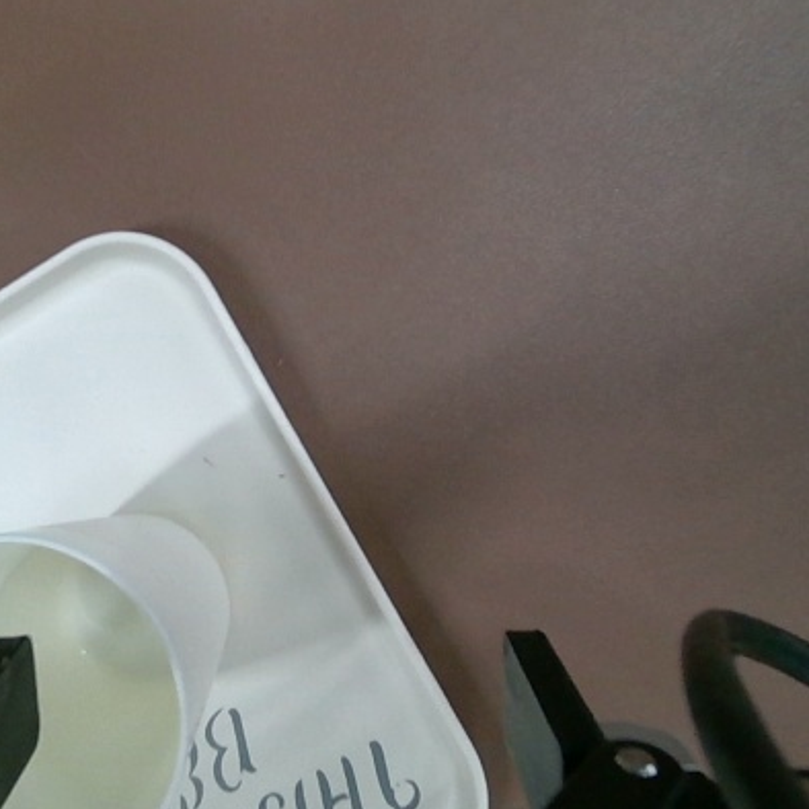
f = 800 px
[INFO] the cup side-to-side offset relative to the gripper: Left by 4.3 centimetres
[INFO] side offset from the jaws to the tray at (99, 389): Left by 5.9 centimetres
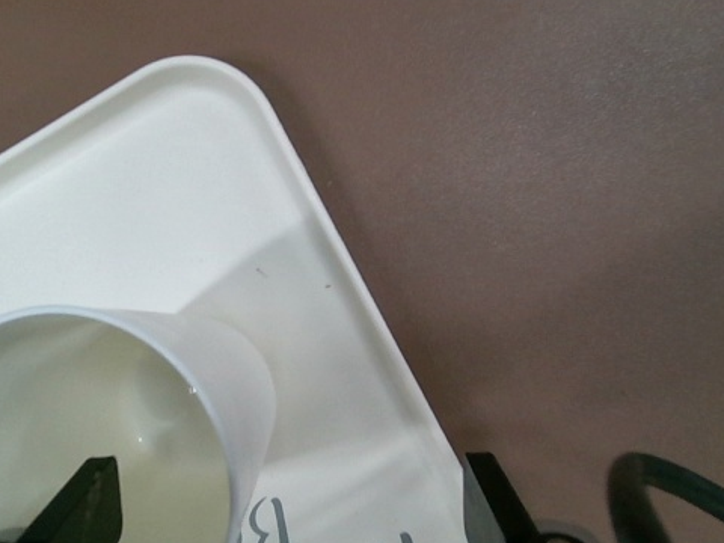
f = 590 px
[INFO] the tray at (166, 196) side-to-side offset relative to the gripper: Left by 4.6 centimetres
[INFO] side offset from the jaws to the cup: Left by 6.8 centimetres
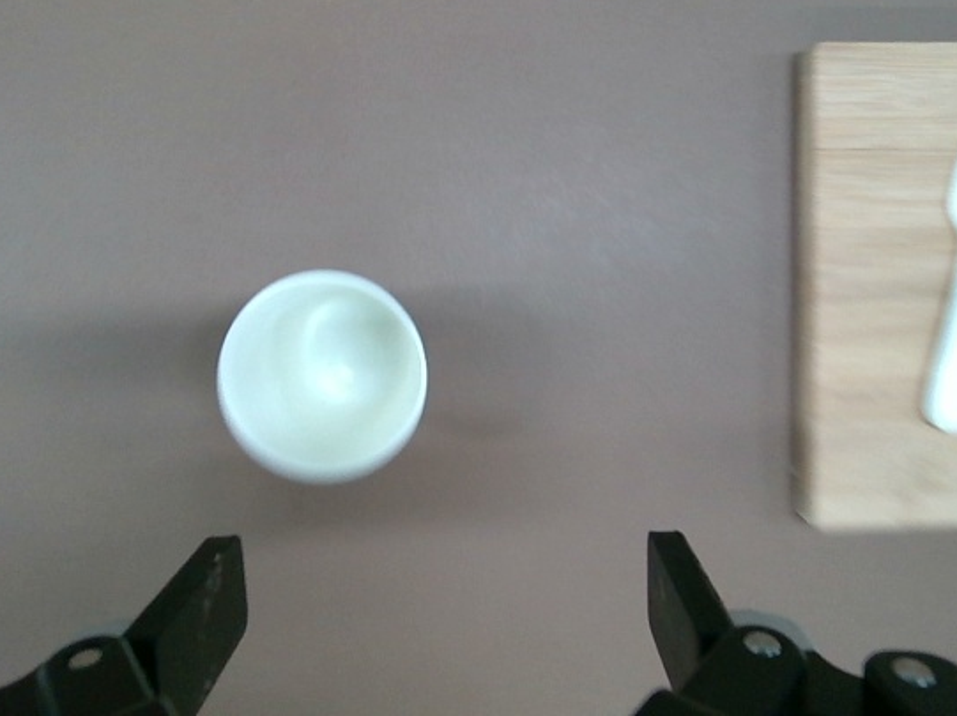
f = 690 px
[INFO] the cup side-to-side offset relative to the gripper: Left by 6.4 centimetres
